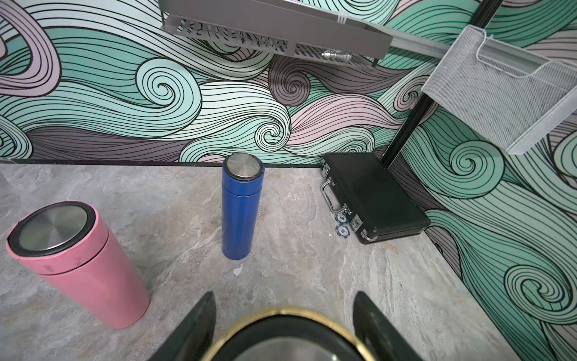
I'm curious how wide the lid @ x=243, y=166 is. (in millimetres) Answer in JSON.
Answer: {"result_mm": 57}
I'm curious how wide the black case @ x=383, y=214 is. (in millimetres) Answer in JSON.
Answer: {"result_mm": 309}
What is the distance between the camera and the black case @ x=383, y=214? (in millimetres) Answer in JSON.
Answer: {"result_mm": 534}
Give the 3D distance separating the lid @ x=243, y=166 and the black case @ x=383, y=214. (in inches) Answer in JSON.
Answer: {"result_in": 16.1}
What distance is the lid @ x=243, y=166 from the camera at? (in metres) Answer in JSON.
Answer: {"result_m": 0.306}
